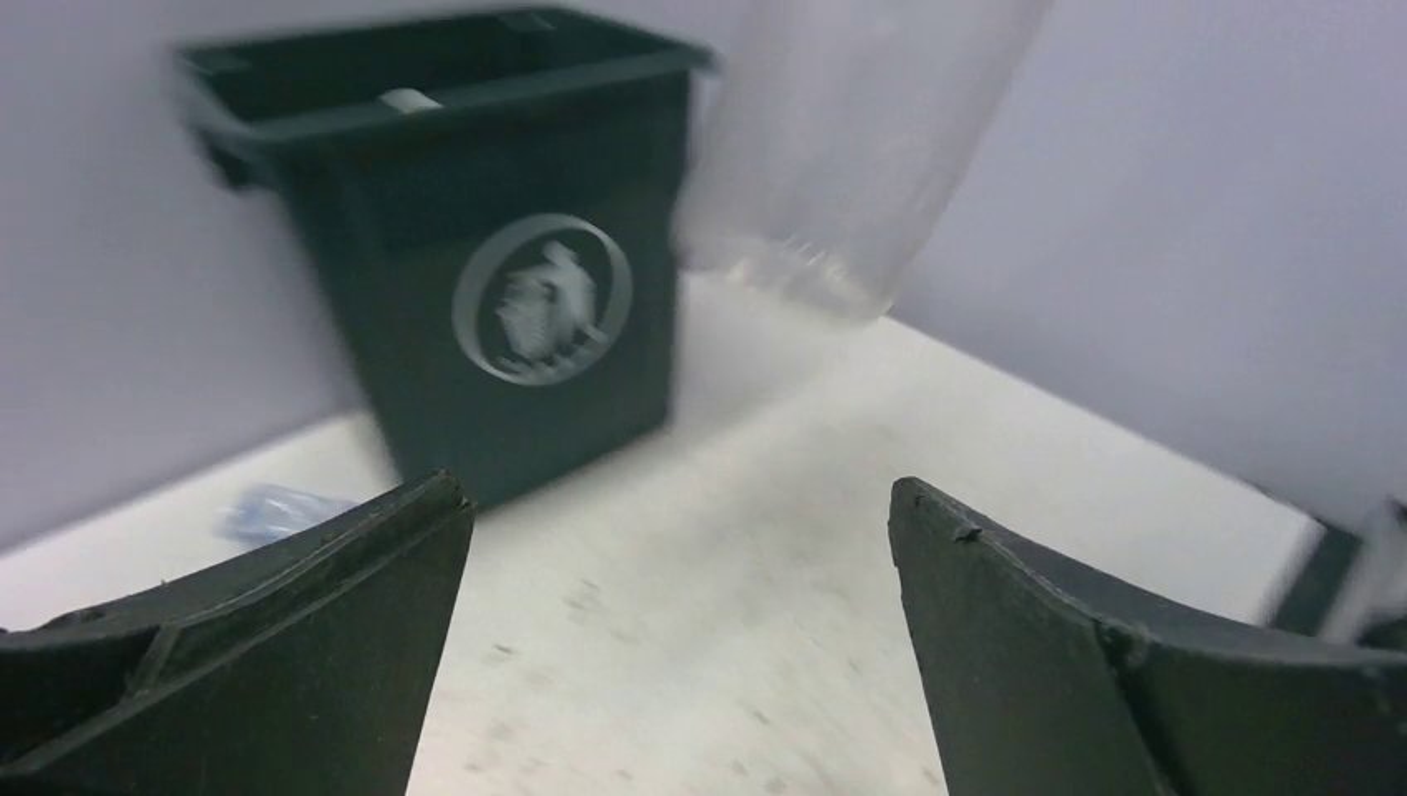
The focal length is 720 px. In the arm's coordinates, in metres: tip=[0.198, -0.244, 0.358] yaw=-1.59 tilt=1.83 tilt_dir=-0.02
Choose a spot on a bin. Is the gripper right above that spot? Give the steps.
Bin: at (462, 141)
Going straight down, the gripper lands: below the picture
Gap right in the picture ≈ -0.135 m
Gap up in the picture ≈ 0.310 m
Picture right, in the arm's axes = (cos(yaw), sin(yaw)) = (cos(-1.59), sin(-1.59)) = (-0.019, -1.000)
Picture up, in the arm's axes = (-sin(yaw), cos(yaw)) = (1.000, -0.019)
Move = gap right * picture right + gap up * picture up = -0.135 * (-0.019, -1.000) + 0.310 * (1.000, -0.019) = (0.313, 0.129) m
Goal = tip + move = (0.198, -0.244) + (0.313, 0.129) = (0.511, -0.115) m
Distance to move = sqrt(0.313^2 + 0.129^2) = 0.339 m
Lined up (within 0.02 m)? 0.339 >= 0.02, so no
